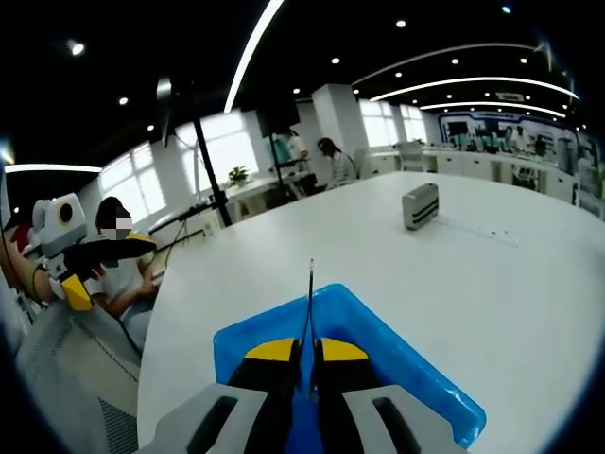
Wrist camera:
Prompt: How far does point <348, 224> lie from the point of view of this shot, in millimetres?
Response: Approx. 439 mm

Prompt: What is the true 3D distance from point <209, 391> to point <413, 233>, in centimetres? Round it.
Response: Approx. 37 cm

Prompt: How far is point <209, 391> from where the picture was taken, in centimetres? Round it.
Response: Approx. 5 cm

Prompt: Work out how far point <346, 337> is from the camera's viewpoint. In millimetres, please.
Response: Approx. 168 mm

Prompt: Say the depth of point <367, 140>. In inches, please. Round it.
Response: Approx. 150 in

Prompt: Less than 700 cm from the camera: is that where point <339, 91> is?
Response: Yep

